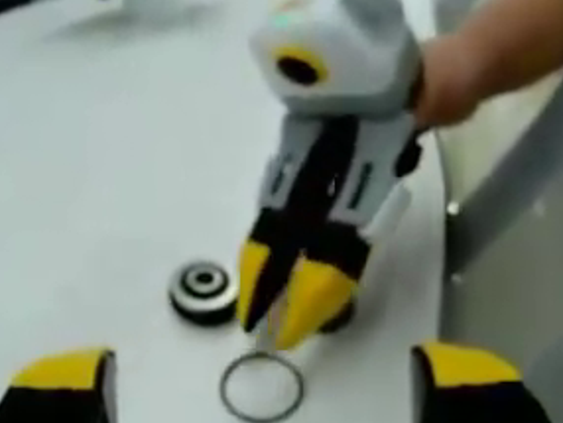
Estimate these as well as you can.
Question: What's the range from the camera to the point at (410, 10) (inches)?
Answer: 40.5 in.

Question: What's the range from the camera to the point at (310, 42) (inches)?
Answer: 7.1 in.

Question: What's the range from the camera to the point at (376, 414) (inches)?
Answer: 8.1 in.

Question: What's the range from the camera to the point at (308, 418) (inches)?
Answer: 8.1 in.

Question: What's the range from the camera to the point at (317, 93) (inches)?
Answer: 8.2 in.

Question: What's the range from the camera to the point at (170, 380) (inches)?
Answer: 8.4 in.

